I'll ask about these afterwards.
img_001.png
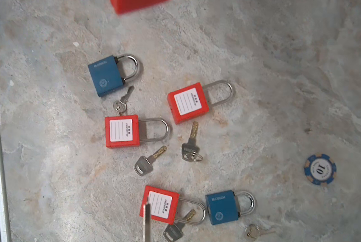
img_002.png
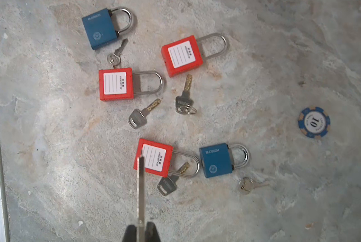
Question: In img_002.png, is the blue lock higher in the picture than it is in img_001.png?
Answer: yes

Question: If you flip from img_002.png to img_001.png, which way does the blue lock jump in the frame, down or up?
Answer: down

